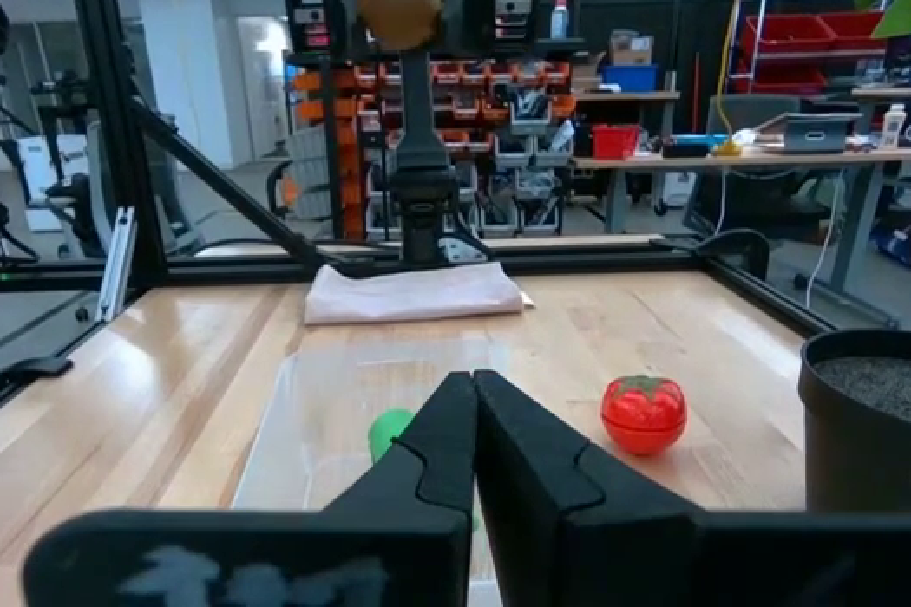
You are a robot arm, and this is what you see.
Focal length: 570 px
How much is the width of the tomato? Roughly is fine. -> Measured across, the tomato comes to 5 cm.
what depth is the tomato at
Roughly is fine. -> The range from the camera to the tomato is 36 cm.
